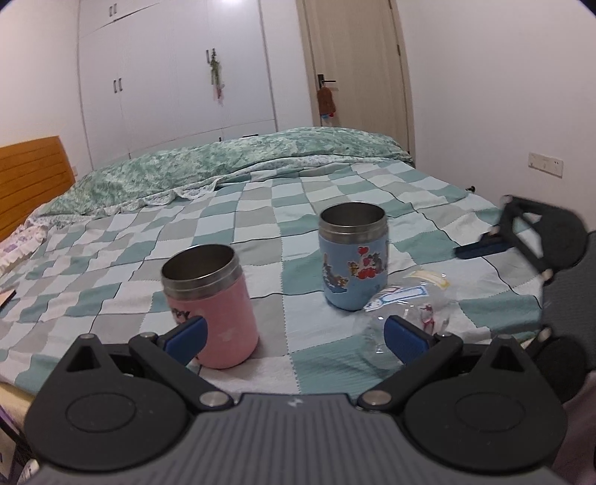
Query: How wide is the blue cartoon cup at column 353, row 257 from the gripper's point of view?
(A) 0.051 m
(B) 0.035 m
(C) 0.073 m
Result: C
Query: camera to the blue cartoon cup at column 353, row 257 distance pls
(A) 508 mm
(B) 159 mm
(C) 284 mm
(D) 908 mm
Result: C
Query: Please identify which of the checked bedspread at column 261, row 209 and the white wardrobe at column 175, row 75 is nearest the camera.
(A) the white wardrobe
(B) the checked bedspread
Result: B
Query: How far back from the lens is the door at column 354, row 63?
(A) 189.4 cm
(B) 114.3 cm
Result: A
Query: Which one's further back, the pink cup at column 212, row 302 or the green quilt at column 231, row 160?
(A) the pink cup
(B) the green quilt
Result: B
